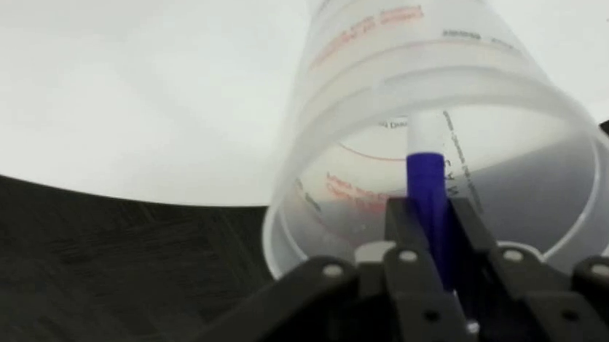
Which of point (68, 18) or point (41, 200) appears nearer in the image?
point (68, 18)

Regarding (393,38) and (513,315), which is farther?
(393,38)

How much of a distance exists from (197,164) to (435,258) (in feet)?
0.470

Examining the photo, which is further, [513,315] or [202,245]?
[202,245]

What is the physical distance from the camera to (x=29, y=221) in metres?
1.404

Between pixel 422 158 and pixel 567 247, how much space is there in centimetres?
4.9

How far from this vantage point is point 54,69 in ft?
0.740

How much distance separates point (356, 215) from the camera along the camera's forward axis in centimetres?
16.6

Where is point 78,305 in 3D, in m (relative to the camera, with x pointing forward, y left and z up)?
(1.676, 0.692, -0.416)

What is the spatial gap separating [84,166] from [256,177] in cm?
8.1

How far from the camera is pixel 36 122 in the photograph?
0.243 meters

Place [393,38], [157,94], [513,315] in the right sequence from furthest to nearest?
[157,94] → [393,38] → [513,315]

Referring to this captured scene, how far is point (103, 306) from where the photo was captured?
1.677m

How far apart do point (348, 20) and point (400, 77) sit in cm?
4.5

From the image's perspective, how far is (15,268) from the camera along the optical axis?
5.052ft

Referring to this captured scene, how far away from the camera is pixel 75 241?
145.9 cm

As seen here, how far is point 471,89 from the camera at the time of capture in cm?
11.4

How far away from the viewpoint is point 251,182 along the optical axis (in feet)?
0.881

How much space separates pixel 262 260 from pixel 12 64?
52.32 inches

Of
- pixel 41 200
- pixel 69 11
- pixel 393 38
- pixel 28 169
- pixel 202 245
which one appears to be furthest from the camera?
pixel 202 245

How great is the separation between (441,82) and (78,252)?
5.037ft

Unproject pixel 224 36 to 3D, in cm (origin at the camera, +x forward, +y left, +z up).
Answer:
(21.6, 3.2, 5.4)

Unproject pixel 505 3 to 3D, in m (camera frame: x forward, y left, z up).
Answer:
(0.208, -0.080, 0.066)
